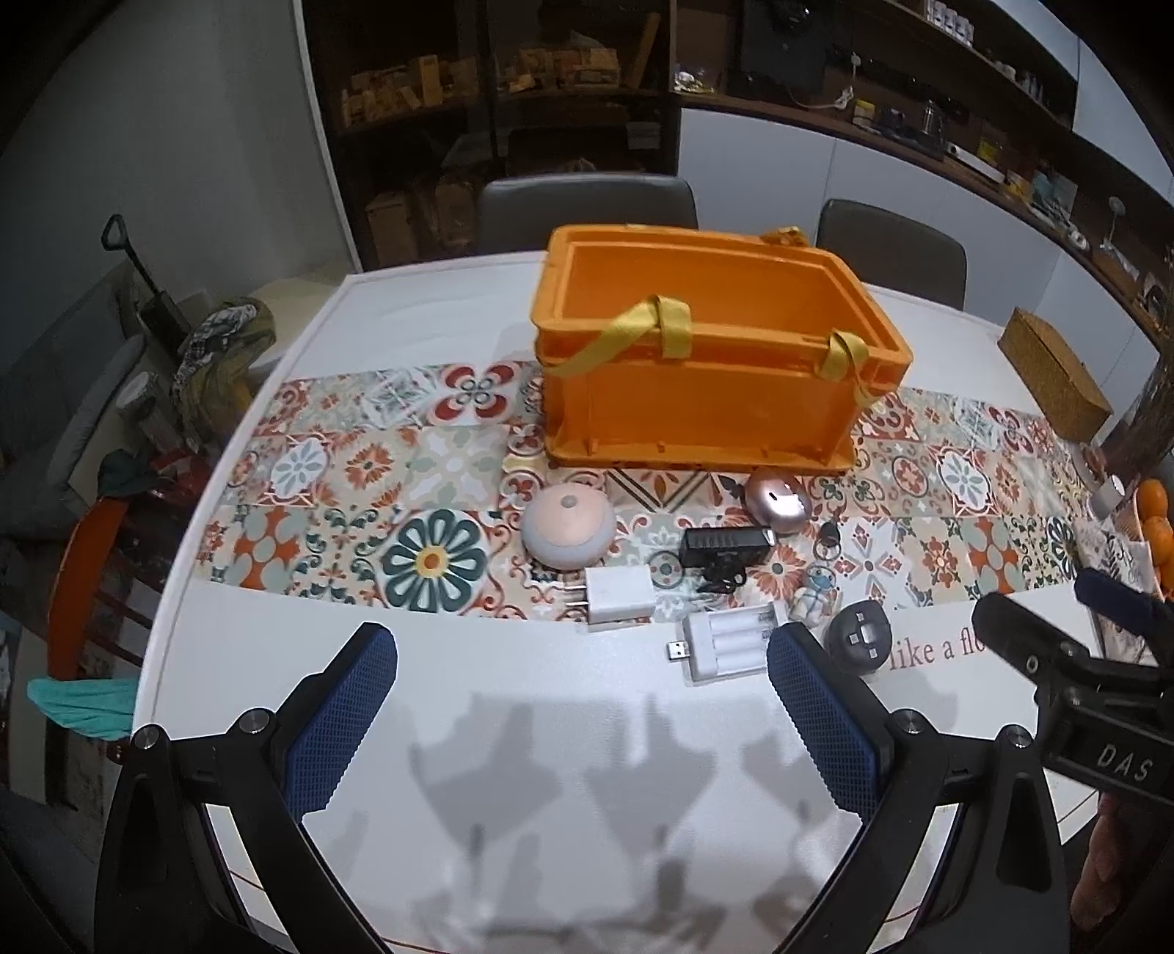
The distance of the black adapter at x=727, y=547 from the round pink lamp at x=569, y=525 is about 11.7 centimetres.
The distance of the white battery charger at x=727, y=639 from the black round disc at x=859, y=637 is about 10.1 centimetres.
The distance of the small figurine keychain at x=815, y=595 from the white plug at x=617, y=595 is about 15.0 centimetres.
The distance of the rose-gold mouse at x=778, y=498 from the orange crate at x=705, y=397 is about 10.1 centimetres.
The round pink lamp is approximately 7.1 centimetres in width.
